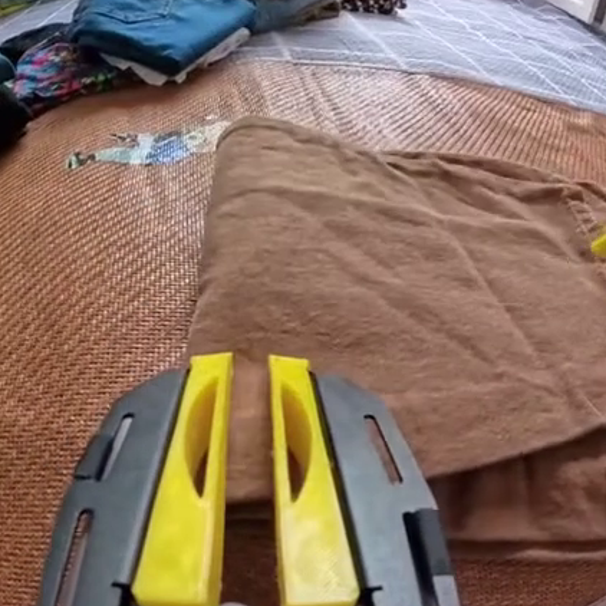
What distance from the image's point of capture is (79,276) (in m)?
0.360

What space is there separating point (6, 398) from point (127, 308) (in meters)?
0.134

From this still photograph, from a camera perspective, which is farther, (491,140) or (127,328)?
(491,140)

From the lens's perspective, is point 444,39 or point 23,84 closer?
point 23,84

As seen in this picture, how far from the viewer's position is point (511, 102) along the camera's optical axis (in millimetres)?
862

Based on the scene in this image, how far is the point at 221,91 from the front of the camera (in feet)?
2.253

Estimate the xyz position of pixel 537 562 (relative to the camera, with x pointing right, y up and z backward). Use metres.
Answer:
(0.190, -0.190, -0.245)

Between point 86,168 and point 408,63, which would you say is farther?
point 408,63

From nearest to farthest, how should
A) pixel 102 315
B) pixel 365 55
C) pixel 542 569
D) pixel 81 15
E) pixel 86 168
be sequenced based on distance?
pixel 542 569
pixel 102 315
pixel 86 168
pixel 81 15
pixel 365 55

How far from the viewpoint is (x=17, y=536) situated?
8.29 inches

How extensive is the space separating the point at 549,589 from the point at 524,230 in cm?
37.3

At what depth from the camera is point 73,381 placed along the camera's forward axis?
288 mm

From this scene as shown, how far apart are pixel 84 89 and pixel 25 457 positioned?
72.0 centimetres

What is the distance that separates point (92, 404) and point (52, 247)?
0.678 ft

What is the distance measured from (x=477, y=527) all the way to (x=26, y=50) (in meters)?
1.323

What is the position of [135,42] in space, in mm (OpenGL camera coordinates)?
(-297, 507, -648)

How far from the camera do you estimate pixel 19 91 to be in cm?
66.7

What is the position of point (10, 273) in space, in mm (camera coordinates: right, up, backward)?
(-309, 41, -362)

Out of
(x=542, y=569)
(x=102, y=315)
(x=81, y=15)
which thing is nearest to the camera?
(x=542, y=569)

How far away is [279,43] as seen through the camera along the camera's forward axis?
0.897 meters

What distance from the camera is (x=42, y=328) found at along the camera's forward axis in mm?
317

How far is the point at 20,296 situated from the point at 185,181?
243 millimetres

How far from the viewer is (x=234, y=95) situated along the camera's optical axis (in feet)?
2.214
